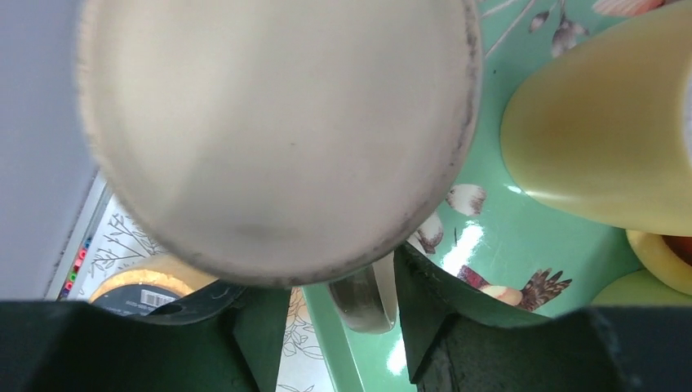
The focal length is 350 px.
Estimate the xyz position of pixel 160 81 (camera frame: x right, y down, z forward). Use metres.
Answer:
(-0.034, -0.022, 0.064)

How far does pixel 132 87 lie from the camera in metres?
0.064

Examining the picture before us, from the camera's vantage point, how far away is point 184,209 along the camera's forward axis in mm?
64

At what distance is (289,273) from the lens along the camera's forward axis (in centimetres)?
6.3

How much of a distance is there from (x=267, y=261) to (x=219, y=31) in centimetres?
4.2

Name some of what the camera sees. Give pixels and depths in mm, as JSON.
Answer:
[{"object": "cream-grey mug", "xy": [269, 130], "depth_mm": 62}, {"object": "tape roll", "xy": [139, 289], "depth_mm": 188}]

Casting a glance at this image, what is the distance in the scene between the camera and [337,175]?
62mm

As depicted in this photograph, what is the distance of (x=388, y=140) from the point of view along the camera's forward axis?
0.060 m

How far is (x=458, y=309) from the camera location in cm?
7.3

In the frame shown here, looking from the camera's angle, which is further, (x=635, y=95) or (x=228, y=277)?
(x=635, y=95)

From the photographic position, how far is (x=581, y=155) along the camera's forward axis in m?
0.113

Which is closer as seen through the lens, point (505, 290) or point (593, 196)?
point (593, 196)

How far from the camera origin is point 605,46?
0.110m

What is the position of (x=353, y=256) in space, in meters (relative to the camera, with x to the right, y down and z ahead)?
(0.001, 0.010, 0.062)

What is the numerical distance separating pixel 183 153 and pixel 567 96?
12.3 cm

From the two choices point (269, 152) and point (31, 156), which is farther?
point (31, 156)

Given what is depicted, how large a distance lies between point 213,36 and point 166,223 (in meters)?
0.035

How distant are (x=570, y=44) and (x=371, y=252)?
0.581 feet
